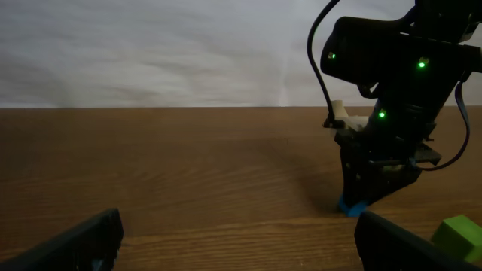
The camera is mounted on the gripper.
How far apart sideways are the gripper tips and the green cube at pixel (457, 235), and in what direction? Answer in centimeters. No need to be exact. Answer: 19 cm right
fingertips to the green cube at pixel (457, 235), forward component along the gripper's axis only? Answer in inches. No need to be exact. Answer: approx. 4 in
